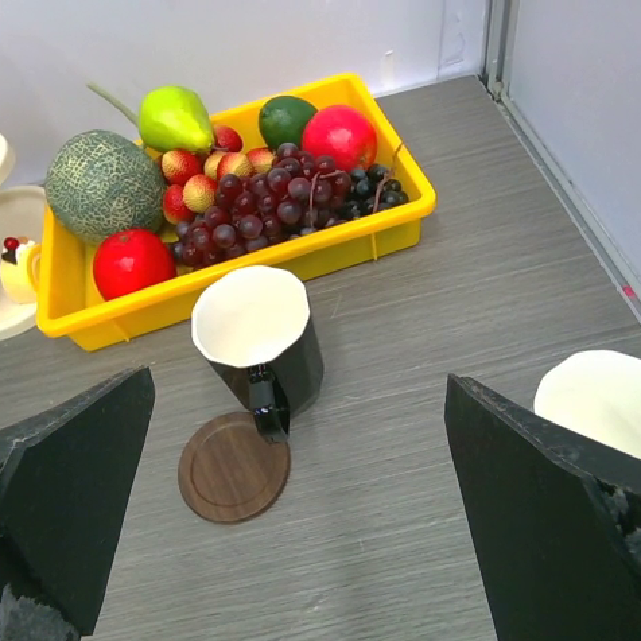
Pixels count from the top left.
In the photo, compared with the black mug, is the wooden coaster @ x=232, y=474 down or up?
down

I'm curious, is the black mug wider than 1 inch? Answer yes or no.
Yes

